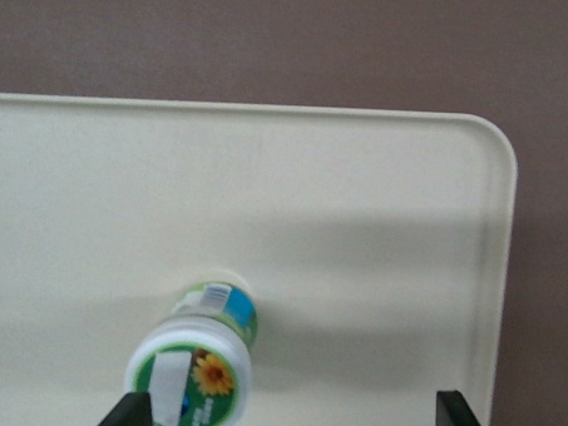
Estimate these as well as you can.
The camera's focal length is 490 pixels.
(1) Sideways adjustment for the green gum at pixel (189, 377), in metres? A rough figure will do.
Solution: left by 0.05 metres
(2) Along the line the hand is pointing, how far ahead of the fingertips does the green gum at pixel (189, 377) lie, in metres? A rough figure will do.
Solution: roughly 0.05 metres
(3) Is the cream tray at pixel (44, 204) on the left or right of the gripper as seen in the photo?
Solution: left
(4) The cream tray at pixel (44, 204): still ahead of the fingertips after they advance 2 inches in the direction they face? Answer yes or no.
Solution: yes
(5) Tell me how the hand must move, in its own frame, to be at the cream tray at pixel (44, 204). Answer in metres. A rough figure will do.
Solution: left by 0.15 metres / up by 0.05 metres / forward by 0.13 metres
